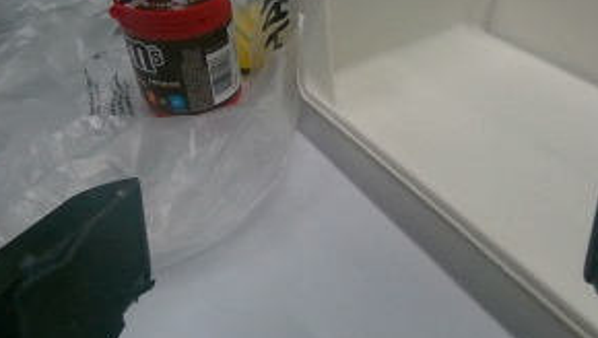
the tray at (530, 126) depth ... 276 millimetres
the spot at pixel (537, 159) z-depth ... 256 millimetres
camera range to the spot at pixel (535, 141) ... 267 millimetres
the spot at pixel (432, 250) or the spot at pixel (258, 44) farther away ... the spot at pixel (258, 44)
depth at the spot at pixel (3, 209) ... 185 millimetres
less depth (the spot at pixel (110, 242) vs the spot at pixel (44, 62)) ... the spot at pixel (110, 242)
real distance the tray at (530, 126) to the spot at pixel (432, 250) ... 124 millimetres
